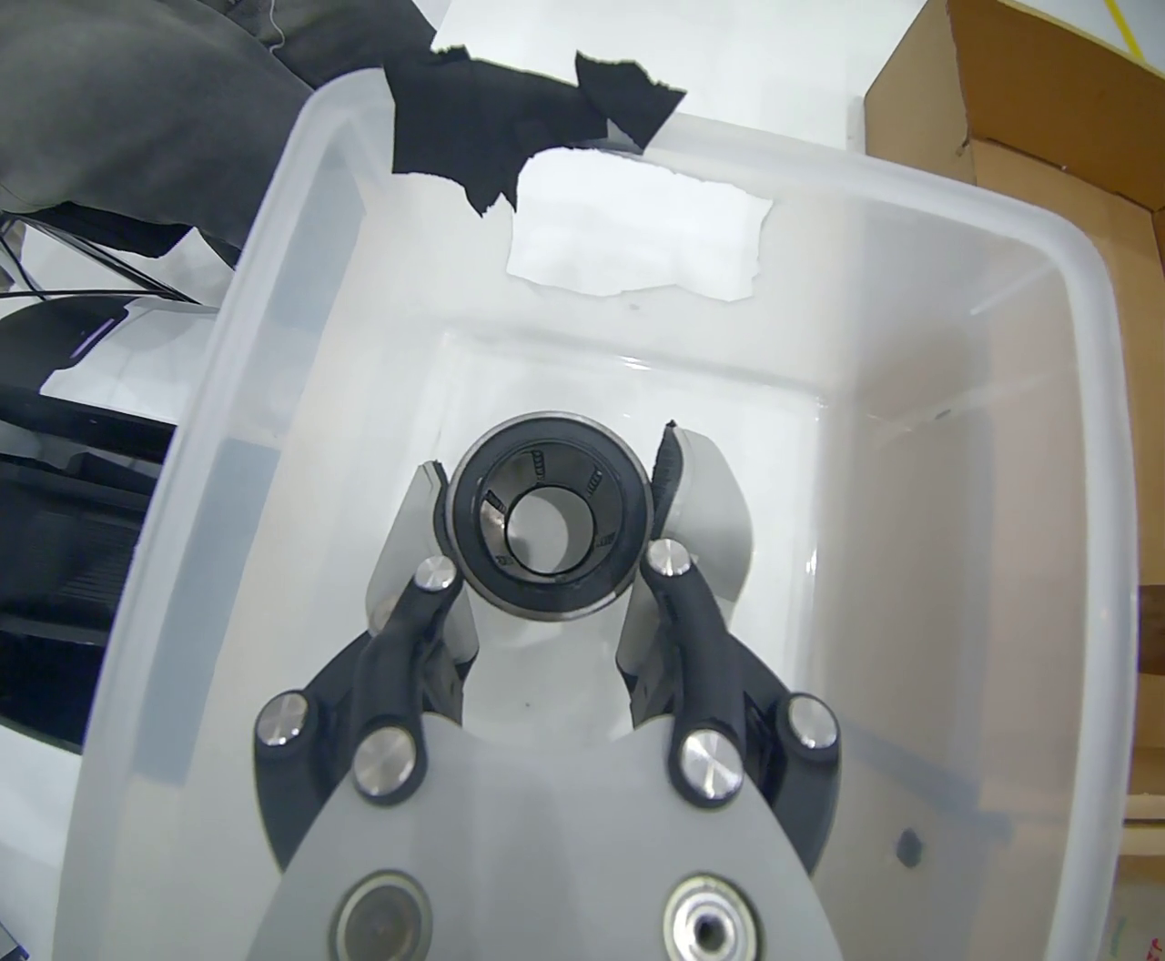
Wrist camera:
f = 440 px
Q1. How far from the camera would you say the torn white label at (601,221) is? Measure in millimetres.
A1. 122 mm

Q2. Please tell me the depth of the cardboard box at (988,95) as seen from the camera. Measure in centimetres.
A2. 19.6 cm

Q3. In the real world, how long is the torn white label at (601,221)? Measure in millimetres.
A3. 71 mm

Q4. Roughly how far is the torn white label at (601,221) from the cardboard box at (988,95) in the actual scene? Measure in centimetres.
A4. 25.6 cm

